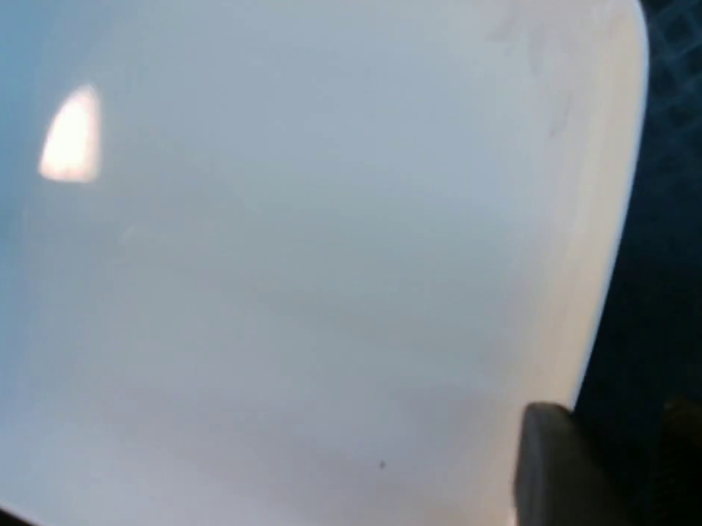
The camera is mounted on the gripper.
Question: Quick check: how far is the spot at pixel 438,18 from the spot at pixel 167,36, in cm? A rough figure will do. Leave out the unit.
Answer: 10

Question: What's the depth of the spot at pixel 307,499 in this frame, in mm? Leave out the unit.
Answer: 240

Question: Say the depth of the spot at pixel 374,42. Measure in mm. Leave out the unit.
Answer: 214

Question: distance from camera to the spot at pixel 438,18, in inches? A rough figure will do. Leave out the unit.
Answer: 8

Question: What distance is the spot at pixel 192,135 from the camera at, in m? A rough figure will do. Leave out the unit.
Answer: 0.24

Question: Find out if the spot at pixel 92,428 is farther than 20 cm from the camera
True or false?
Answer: True

